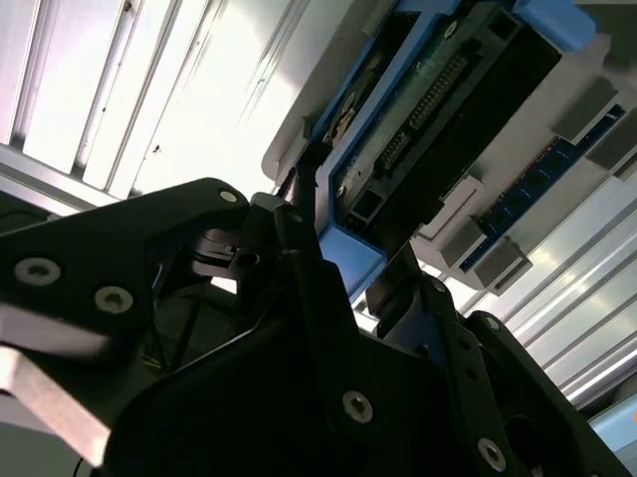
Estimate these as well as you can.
| more distant of the disk seen at (x=428, y=109) / point (x=228, y=352) | the disk seen at (x=428, y=109) |
| point (x=76, y=196)-to-point (x=538, y=362) depth gap | 0.098 m |
| closest between point (x=408, y=279) and point (x=475, y=20) | point (x=475, y=20) |
| nearer the camera, point (x=200, y=402) or point (x=279, y=183) | point (x=200, y=402) |
| d(the disk seen at (x=428, y=109), point (x=279, y=183)) | 0.156 m |
